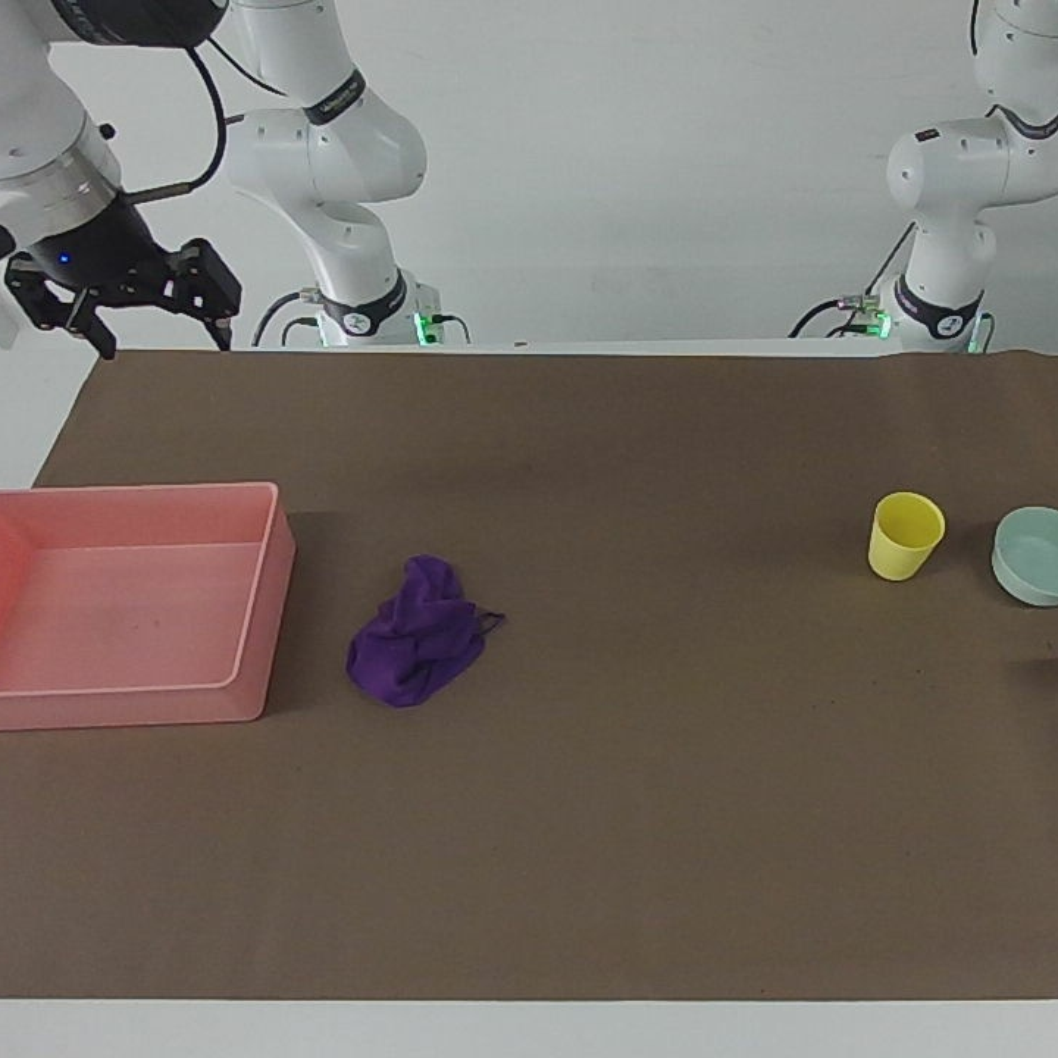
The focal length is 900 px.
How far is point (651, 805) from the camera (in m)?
0.878
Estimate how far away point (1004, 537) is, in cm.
104.2
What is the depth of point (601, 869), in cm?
84.3
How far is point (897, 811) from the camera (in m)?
0.880
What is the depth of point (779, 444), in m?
1.151
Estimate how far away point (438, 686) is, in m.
0.944
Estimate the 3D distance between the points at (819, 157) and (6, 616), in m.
1.472
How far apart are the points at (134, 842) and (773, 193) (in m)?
1.503
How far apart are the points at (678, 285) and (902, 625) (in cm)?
114.8
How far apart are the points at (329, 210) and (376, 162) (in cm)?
12.3
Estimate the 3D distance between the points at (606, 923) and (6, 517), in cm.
77.4
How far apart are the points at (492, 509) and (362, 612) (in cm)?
19.5
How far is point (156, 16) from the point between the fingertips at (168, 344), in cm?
28.2
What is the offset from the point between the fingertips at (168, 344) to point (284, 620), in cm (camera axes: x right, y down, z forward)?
-0.4, 25.0, 24.8
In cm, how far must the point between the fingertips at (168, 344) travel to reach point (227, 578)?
35.5
